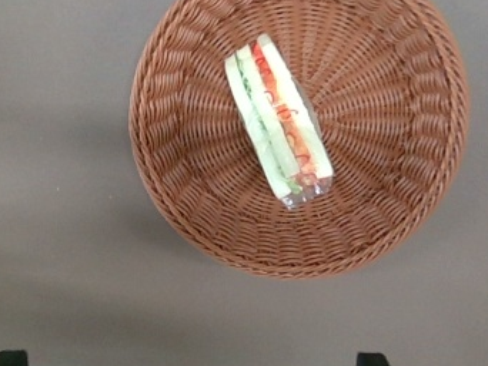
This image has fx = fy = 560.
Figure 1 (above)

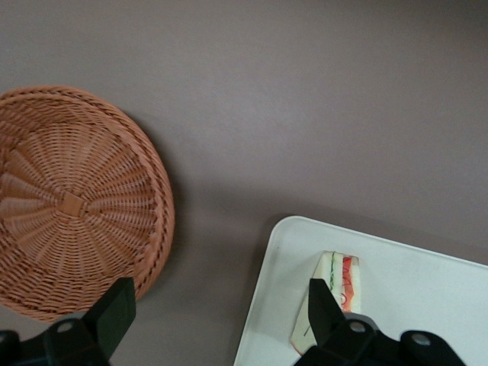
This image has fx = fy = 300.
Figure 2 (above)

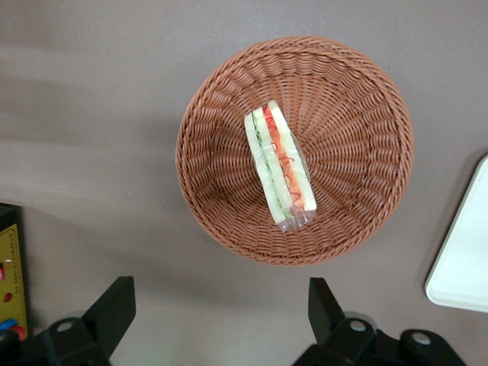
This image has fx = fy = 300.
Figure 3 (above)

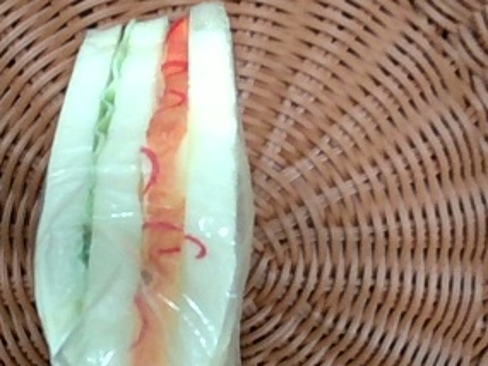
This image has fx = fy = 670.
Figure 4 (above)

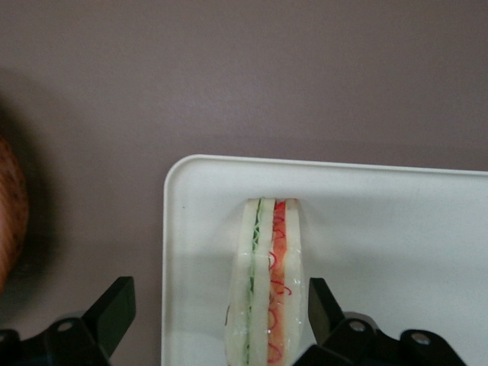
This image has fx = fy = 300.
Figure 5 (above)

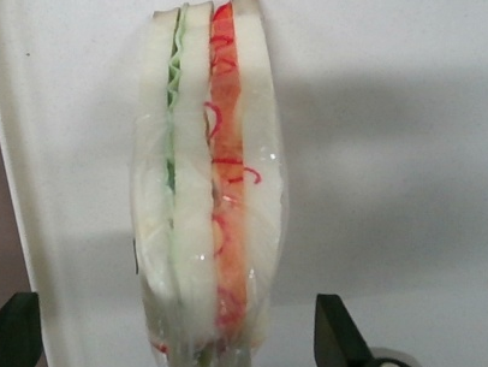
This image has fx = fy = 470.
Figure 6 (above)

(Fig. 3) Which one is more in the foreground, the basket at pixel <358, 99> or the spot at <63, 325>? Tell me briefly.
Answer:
Looks like the spot at <63, 325>.
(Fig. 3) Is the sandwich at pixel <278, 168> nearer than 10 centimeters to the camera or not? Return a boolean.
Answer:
false
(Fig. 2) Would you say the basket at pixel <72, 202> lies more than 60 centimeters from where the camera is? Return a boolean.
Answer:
false
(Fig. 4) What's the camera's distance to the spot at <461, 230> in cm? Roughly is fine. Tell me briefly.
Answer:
Maybe 24 centimeters.
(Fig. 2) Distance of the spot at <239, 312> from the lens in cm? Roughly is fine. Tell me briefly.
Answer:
About 42 centimeters from the camera.
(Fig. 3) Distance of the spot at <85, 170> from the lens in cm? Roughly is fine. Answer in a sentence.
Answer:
That's 44 centimeters.
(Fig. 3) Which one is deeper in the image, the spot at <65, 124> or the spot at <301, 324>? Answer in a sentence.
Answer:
The spot at <301, 324> is further.
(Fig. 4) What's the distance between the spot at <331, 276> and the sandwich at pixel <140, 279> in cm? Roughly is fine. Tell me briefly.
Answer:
approx 12 centimeters
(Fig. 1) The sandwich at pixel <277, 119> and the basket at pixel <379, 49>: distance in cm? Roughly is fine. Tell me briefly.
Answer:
Somewhere around 13 centimeters.
